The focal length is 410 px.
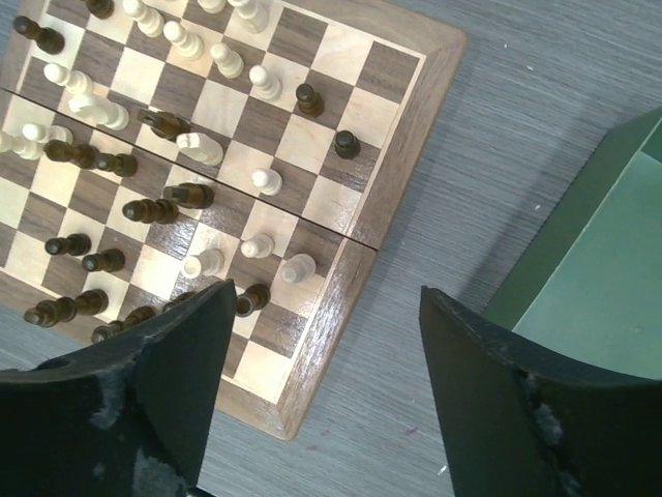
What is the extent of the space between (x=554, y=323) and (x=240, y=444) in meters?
0.24

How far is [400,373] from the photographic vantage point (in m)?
0.28

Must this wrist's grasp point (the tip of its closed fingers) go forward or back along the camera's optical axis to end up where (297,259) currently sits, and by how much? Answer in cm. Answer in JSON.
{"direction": "forward", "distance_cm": 8.6}

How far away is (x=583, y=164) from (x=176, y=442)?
27.9 cm

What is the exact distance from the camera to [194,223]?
0.27 m

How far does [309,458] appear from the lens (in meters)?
0.29

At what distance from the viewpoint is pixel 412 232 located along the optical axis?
27.6 centimetres

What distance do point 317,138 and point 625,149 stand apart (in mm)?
173

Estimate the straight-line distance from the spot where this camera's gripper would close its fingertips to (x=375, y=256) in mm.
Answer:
111

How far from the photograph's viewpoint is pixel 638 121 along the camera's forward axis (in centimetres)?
22.2

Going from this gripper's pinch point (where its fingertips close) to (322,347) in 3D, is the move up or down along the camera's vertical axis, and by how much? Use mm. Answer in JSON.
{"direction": "down", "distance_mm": 46}

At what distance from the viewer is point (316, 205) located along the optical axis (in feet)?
0.84

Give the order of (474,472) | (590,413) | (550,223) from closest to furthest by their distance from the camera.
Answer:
1. (590,413)
2. (474,472)
3. (550,223)

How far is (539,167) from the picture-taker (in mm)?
265

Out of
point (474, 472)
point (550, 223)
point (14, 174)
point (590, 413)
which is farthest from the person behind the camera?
point (14, 174)

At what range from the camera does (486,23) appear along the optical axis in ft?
0.86

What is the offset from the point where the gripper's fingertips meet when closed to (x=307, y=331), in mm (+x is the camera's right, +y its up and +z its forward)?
(-13, -36, 113)

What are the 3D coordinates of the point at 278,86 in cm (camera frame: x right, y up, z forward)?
(-3.3, 10.0, 25.0)

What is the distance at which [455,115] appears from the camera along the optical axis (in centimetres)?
26.8

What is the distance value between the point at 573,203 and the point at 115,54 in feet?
1.00

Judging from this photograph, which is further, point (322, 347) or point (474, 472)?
point (322, 347)

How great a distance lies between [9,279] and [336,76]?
0.27 meters

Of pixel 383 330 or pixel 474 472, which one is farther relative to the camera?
pixel 383 330

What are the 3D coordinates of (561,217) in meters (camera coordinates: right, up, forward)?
(0.138, 0.018, 0.243)

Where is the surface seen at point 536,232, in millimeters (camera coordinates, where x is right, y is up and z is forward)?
(135, 10, 267)

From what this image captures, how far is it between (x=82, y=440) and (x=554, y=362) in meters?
0.08

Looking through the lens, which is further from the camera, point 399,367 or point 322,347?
point 399,367
